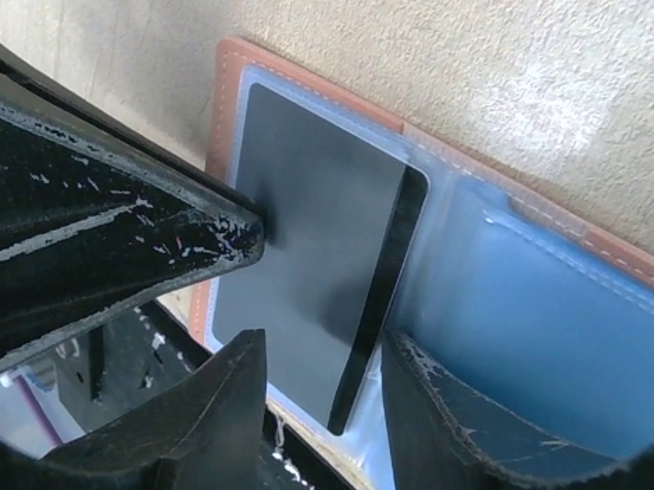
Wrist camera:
Q1. Estimate how far from the lens the surface at x=545, y=300 is. [cm]
A1. about 11.7 cm

Q2. How much distance separates the camera from the surface at x=389, y=158? [cm]
A2. about 13.1 cm

Q3. Distance from the surface at x=449, y=181 to the surface at x=545, y=300? [cm]
A3. about 3.0 cm

